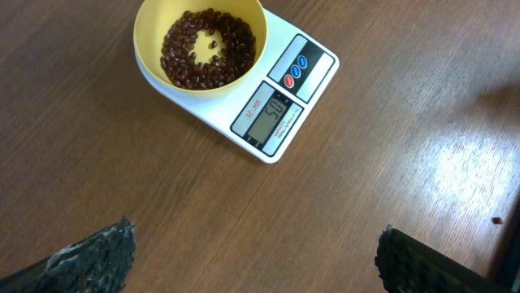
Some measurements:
**Question:** Want to know: the white scale near (258, 115) or the pale yellow bowl near (159, 12), nearer the gripper tips?
A: the white scale B: the pale yellow bowl
**Answer:** A

